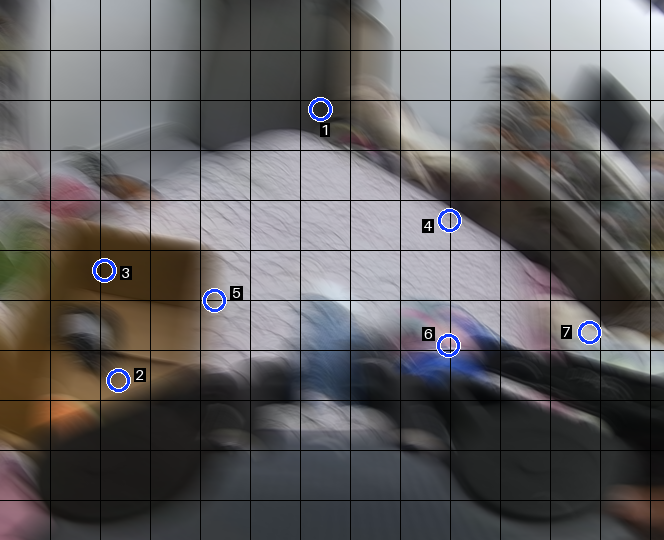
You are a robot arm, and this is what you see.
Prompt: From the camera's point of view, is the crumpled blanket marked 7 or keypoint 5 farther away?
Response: the crumpled blanket marked 7

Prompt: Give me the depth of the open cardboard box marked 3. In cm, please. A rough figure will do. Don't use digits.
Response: twenty-four centimetres

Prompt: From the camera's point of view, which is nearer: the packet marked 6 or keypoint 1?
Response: the packet marked 6

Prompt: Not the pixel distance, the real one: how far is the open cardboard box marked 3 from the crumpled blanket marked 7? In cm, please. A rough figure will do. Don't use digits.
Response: seventy-seven centimetres

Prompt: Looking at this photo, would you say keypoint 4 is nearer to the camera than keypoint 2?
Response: no

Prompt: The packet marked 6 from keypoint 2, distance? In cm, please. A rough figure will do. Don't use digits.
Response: twenty-eight centimetres

